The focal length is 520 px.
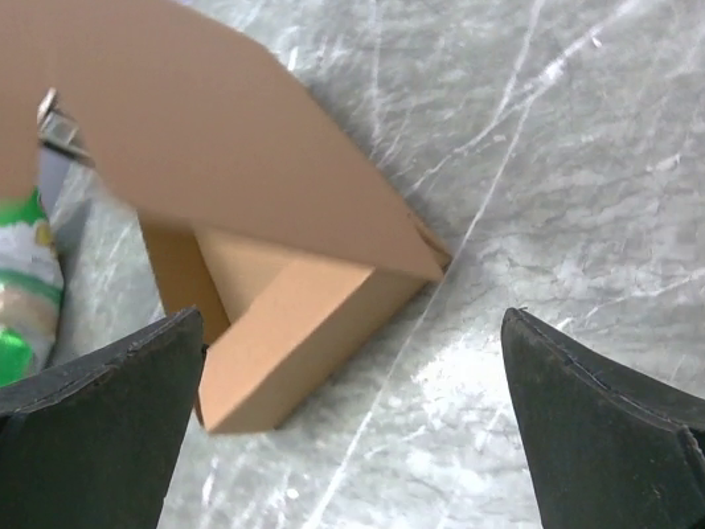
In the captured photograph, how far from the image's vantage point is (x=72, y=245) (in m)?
0.70

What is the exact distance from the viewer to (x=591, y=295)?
10.88 inches

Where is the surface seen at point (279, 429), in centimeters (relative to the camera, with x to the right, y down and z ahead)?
(-5.2, 11.9, 37.8)

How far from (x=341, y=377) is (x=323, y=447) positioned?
47 mm

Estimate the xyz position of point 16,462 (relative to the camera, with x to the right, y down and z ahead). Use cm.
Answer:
(-4.7, 2.7, 7.3)

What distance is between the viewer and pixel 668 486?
0.212 feet

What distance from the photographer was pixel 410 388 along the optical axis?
325mm

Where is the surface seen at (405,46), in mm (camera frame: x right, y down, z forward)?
(45, -184, 434)

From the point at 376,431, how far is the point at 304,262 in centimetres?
11.6

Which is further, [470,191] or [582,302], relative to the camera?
[470,191]

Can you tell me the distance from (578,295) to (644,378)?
20.4cm

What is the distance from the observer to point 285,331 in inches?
12.52

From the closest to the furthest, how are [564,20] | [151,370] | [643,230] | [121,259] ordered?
[151,370] → [643,230] → [564,20] → [121,259]

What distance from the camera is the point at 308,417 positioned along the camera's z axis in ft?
1.20

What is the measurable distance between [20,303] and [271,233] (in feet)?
1.67

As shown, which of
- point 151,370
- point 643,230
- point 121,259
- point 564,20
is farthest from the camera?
point 121,259

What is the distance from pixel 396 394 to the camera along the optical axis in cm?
33.0

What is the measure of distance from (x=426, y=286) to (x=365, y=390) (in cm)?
8.0

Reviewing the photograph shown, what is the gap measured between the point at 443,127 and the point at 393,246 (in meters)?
0.14

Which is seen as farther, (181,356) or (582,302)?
(582,302)

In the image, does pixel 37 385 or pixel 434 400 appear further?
pixel 434 400

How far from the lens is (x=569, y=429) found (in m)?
0.10

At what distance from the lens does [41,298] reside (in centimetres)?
62.2
